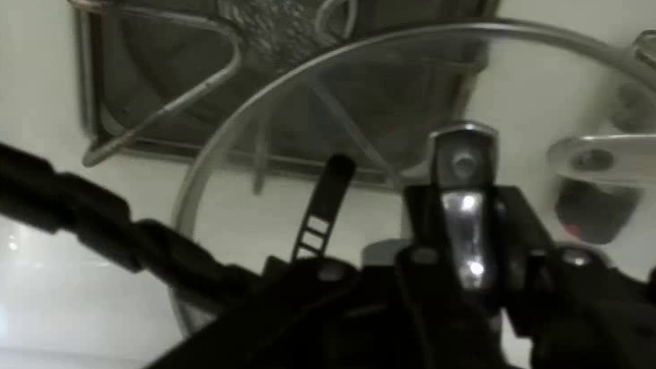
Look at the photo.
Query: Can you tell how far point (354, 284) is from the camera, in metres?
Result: It's 0.118 m away.
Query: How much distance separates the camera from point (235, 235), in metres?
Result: That's 0.430 m.
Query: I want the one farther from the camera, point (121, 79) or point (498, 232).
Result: Point (121, 79) is further away.
